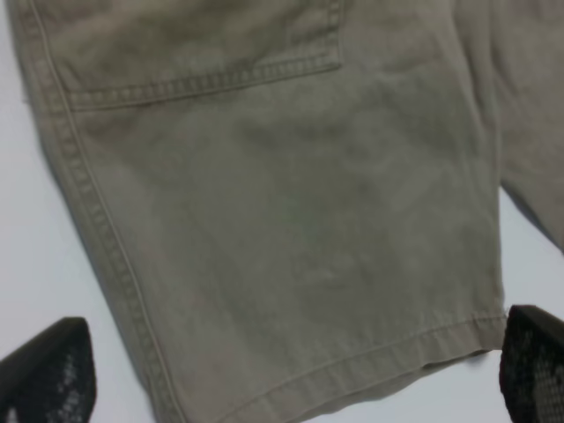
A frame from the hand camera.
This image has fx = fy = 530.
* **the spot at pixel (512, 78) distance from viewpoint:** 35.0 cm.
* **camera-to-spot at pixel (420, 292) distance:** 32.8 cm.
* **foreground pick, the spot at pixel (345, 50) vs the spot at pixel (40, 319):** The spot at pixel (40, 319).
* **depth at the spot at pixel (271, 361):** 29.5 cm.
